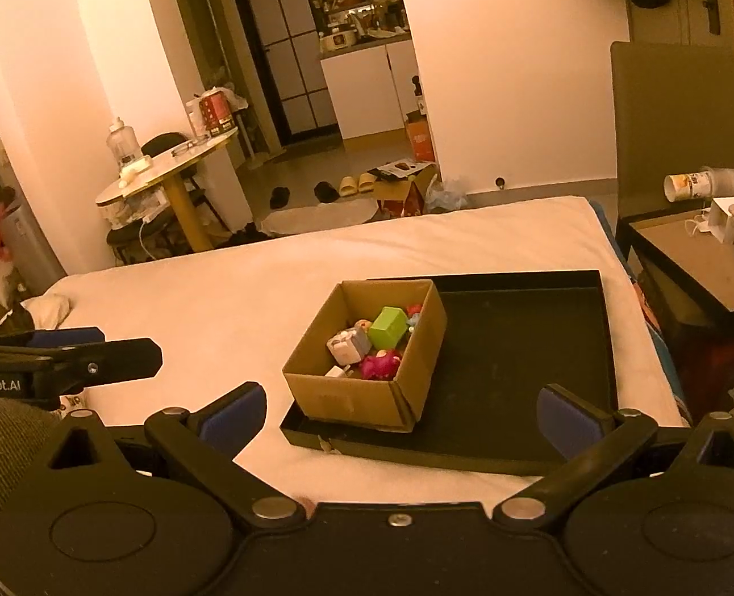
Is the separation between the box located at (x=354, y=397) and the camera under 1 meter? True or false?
true

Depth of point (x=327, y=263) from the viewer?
0.928 meters

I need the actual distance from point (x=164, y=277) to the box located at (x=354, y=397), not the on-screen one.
0.874 meters

